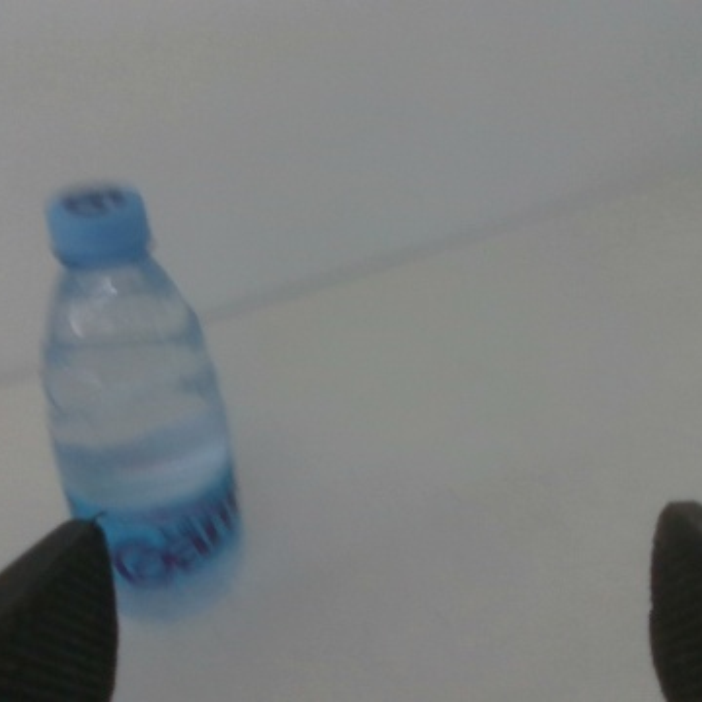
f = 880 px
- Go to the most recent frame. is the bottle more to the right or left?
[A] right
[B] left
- B
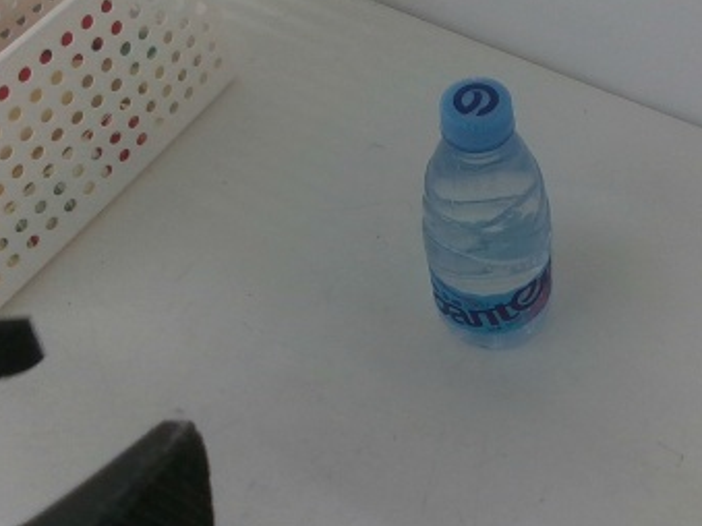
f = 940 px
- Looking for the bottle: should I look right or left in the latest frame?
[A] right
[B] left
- A
